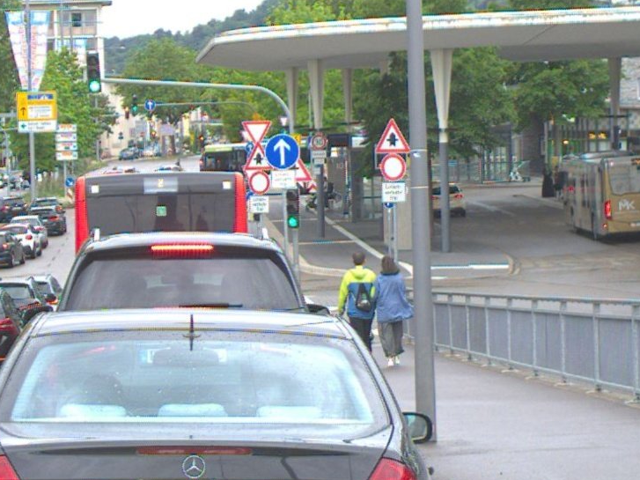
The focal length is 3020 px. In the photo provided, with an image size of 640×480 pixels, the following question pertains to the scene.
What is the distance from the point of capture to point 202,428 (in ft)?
32.6

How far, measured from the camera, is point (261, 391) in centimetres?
929

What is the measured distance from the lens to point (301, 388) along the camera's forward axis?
34.1 feet

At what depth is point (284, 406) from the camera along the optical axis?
972cm

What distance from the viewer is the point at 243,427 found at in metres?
9.88

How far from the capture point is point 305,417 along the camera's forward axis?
32.1 ft
